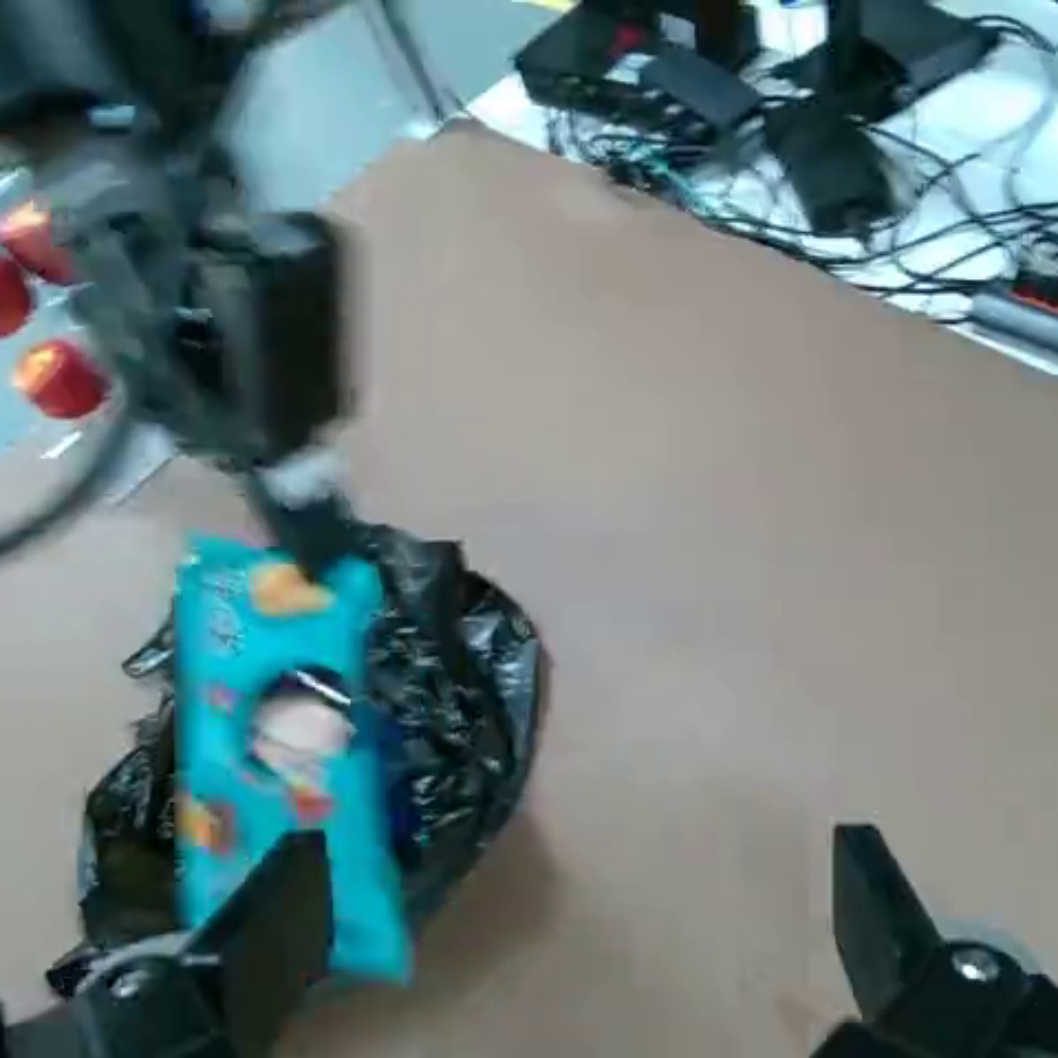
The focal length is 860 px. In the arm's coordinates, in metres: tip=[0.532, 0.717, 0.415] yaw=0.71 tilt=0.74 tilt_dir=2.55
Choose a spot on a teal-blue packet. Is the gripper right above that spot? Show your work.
Teal-blue packet: pixel (276, 750)
Spot straight below the gripper: (796, 1015)
Gap right in the image ~ -0.214 m
Gap up in the image ~ 0.101 m
Image right, in the arm's axes = (cos(yaw), sin(yaw)) = (cos(0.71), sin(0.71)) = (0.758, 0.652)
Image up, in the arm's axes = (-sin(yaw), cos(yaw)) = (-0.652, 0.758)
Move = gap right * image right + gap up * image up = -0.214 * (0.758, 0.652) + 0.101 * (-0.652, 0.758) = (-0.228, -0.063) m
Goal = tip + move = (0.532, 0.717) + (-0.228, -0.063) = (0.304, 0.654) m
Length of the move = sqrt((-0.228)**2 + (-0.063)**2) = 0.237 m
Lined up (within 0.02 m)? 0.237 >= 0.02, so no
